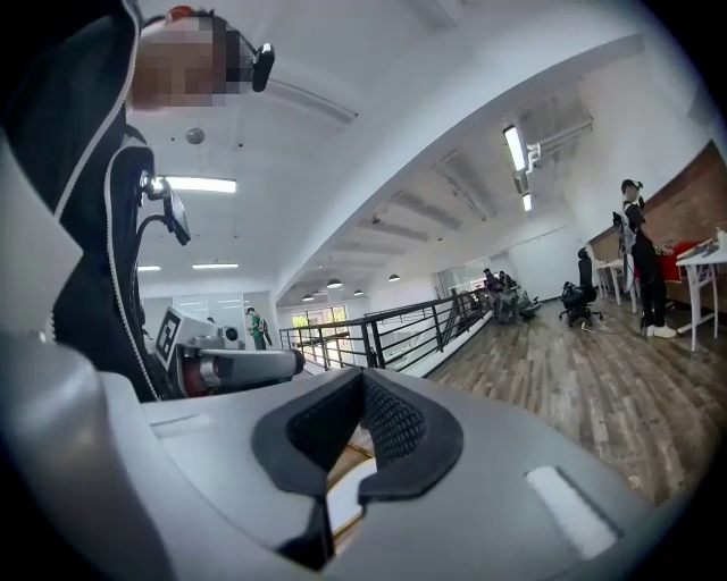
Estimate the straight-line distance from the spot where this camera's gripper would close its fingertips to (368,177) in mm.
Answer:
1894

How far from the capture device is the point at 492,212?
473.3 cm

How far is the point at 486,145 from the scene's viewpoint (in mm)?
2165

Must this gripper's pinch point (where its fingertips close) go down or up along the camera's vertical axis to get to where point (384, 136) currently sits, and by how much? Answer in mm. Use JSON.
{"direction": "up", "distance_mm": 1522}

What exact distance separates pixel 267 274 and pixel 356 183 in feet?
15.62

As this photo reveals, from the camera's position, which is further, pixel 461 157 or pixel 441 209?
pixel 441 209

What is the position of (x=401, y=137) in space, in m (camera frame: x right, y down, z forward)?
(0.327, -1.294, 1.236)

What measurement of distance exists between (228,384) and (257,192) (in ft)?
12.36

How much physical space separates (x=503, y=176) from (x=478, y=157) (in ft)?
3.81

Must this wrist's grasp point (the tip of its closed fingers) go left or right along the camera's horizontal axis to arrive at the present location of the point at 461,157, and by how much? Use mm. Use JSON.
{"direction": "right", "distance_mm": 1798}

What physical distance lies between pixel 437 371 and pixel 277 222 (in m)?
4.57

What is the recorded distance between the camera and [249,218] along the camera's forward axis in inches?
134.97

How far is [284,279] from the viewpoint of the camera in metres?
4.36

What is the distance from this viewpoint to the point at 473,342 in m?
2.98

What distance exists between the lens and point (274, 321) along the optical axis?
16.825 feet

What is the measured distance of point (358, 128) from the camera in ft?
5.59

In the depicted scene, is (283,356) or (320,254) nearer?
(283,356)

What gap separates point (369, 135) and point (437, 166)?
179.7 centimetres

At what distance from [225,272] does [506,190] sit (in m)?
8.47

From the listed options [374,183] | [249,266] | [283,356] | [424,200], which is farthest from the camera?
[249,266]

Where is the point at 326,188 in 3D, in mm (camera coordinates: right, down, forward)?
(-578, -1437, 2384)

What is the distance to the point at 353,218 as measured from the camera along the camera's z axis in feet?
6.26

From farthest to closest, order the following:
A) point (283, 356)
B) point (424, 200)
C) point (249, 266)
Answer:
1. point (249, 266)
2. point (424, 200)
3. point (283, 356)

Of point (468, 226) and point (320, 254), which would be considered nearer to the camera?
point (320, 254)

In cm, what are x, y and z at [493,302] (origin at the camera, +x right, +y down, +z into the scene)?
(341.0, 50.5, 391.0)

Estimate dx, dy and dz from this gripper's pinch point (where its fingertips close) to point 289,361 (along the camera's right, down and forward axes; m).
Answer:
(-0.064, 0.020, 0.038)

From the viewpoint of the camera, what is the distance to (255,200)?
9.664ft
